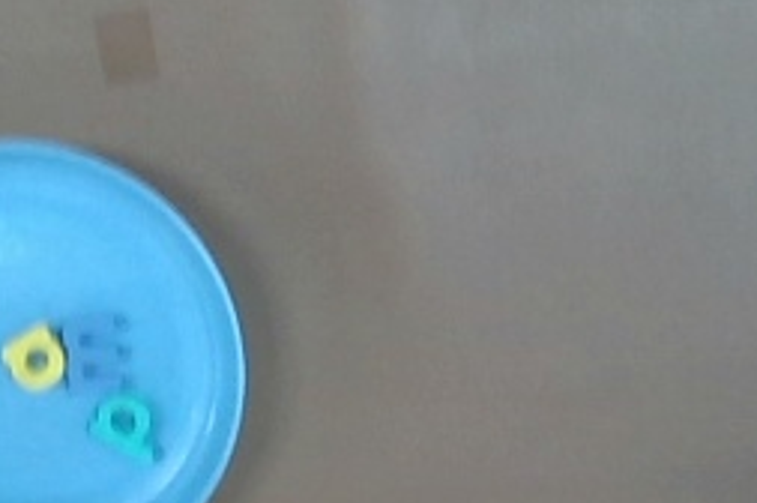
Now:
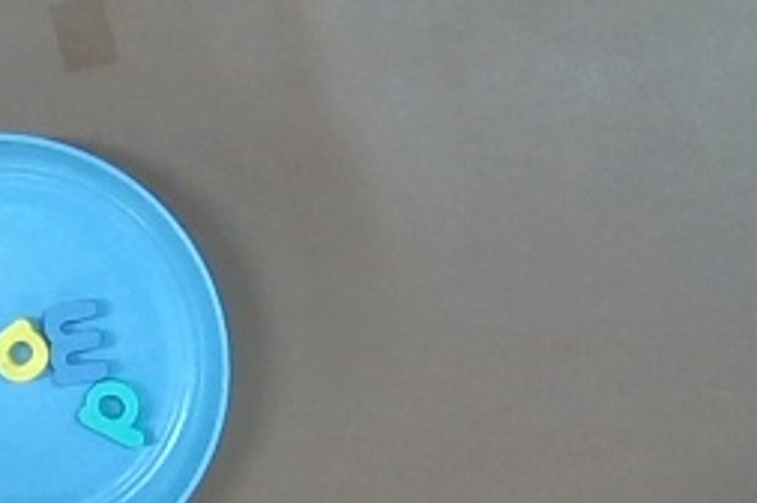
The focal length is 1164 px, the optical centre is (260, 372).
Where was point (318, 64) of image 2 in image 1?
[359, 98]
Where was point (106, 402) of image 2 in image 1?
[118, 416]
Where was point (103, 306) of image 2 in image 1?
[122, 321]
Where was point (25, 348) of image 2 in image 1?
[42, 356]
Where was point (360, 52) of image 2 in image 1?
[402, 89]
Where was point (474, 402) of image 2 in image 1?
[481, 445]
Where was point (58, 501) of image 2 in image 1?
out of view
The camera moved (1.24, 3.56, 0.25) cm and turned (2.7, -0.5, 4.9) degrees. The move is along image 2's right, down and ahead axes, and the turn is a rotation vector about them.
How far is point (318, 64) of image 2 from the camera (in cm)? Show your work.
In image 1: (359, 98)
Lens distortion: small
With the camera's turn undone = (359, 98) rotated by (-2.7, 0.5, -4.9) degrees = (347, 147)
Shift in y = 147 − 64 = 83 px
Pixels from centre = 147 − 372 = -225 px
Depth = (focal length × move down − pixels from centre × move ahead) / shift = (1164 × 3.56 − (-225) × 0.25) / 83 = (4143.84 − (-56.25)) / 83 = 4200.09 / 83 = 50.6 cm
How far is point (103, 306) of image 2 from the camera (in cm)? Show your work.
In image 1: (122, 321)
Lens distortion: small
With the camera's turn undone = (122, 321) rotated by (-2.7, 0.5, -4.9) degrees = (131, 387)
Shift in y = 387 − 306 = 81 px
Pixels from centre = 387 − 372 = 15 px
Depth = (focal length × move down − pixels from centre × move ahead) / shift = (1164 × 3.56 − 15 × 0.25) / 81 = (4143.84 − 3.75) / 81 = 4140.09 / 81 = 51.1 cm
